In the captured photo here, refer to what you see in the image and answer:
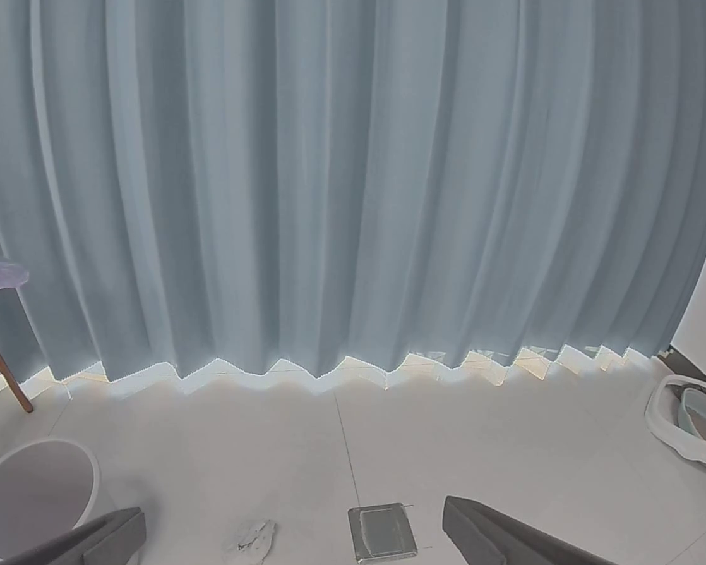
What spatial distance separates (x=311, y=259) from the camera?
76.3 centimetres

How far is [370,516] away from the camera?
542mm

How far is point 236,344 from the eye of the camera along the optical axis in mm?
839

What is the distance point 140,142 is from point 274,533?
808 millimetres

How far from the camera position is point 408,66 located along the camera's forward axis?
0.625 m

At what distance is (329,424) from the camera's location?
2.484 feet

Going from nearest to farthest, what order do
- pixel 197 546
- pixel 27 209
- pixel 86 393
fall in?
pixel 197 546, pixel 27 209, pixel 86 393

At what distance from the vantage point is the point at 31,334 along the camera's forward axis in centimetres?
68.9

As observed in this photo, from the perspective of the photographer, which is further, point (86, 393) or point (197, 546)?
point (86, 393)

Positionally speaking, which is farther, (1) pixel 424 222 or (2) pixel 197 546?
(1) pixel 424 222

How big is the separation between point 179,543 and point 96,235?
0.693 meters

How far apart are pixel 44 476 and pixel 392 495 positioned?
67.2cm

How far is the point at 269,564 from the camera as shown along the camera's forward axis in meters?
0.421

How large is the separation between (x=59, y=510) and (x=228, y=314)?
1.945ft

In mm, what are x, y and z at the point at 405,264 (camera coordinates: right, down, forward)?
(125, -44, 792)

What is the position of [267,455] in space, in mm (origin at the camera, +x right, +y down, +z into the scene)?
(-185, 383, 643)

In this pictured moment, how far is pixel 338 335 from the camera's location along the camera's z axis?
2.867ft

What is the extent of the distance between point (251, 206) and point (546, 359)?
3.442 ft

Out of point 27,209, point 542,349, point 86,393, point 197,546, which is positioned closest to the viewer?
point 197,546

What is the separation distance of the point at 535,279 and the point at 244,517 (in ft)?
2.890

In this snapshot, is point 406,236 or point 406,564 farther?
point 406,236

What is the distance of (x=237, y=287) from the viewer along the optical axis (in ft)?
2.492

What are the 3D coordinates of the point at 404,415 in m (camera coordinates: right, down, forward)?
(0.142, 0.341, 0.812)
